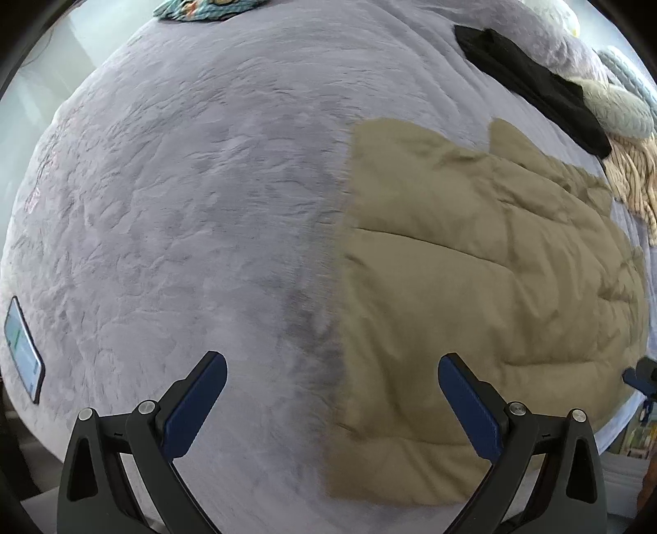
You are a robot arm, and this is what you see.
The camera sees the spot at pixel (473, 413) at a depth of 0.070 meters.
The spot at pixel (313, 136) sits 0.228 meters from the camera.
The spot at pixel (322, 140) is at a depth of 0.227 meters.
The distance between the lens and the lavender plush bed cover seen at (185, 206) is 0.204 meters.
